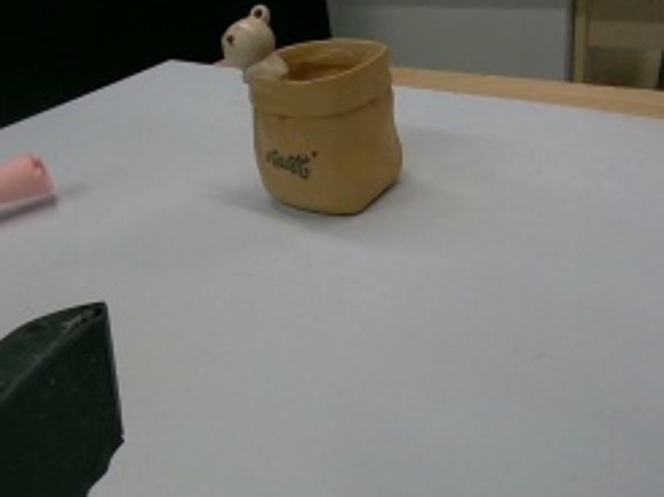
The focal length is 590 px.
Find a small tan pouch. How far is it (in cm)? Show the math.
Location: (322, 125)
Opposite edges: (256, 135), (393, 122)
Apparent span = sqrt((393 - 256)^2 + (135 - 122)^2) = 138 px
Real span ≈ 7.5 cm
Depth = focal length * real span / apparent span = 590 * 7.5 / 138 = 32.1 cm
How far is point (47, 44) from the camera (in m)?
1.18
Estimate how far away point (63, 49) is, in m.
1.20
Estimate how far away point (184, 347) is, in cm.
25.7
